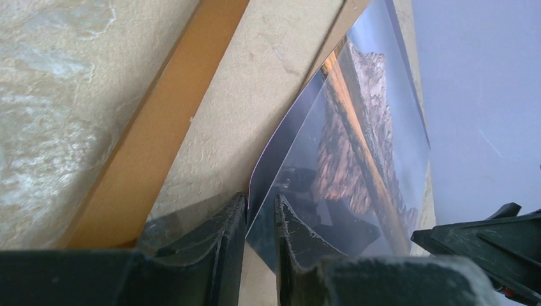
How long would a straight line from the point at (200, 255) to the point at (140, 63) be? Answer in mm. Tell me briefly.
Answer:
About 90 mm, straight-line.
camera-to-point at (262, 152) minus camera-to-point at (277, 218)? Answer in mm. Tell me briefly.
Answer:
Roughly 56 mm farther from the camera.
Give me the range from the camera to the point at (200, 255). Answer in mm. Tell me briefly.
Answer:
70 mm or so.
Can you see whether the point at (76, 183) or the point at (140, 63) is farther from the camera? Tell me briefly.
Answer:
the point at (140, 63)
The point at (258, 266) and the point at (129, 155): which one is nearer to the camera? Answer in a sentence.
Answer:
It's the point at (129, 155).
